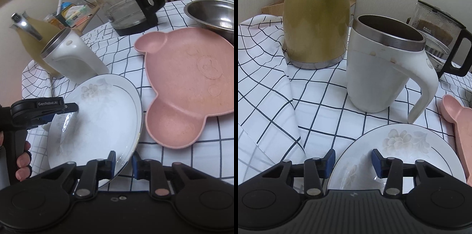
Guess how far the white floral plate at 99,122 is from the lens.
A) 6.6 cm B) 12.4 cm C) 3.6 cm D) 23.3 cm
D)
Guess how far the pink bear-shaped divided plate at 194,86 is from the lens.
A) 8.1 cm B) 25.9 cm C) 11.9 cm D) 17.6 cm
D)
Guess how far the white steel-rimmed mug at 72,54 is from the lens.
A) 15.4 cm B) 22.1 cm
B)
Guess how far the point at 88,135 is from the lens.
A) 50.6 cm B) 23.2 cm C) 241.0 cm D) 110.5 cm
B)
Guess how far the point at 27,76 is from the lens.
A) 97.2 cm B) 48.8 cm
B)
